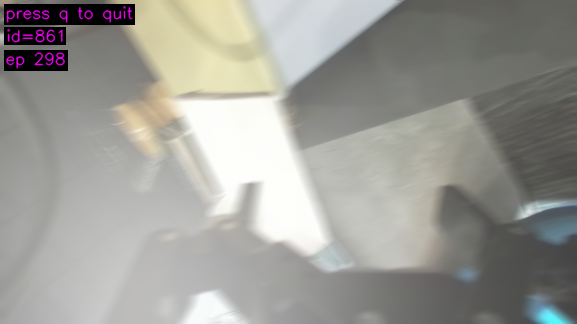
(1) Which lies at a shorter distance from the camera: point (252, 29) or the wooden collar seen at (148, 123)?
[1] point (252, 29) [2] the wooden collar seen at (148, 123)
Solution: 1
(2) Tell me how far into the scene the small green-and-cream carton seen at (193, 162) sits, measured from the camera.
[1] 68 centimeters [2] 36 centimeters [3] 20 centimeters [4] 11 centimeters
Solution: 2
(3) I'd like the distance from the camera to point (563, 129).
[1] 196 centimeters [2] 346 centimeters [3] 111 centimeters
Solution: 3
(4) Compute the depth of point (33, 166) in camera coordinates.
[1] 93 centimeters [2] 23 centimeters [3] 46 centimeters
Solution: 3
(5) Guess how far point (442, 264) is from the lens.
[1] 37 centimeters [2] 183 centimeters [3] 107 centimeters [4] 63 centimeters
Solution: 3
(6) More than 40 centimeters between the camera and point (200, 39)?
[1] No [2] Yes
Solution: 1
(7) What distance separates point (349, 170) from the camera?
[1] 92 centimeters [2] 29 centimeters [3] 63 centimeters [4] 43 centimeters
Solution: 1
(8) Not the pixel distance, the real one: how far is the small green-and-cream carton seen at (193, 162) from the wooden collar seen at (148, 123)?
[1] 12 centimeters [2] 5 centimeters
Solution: 1
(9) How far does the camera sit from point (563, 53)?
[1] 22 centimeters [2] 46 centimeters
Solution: 1
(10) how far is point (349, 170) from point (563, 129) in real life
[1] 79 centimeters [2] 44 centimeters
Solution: 1
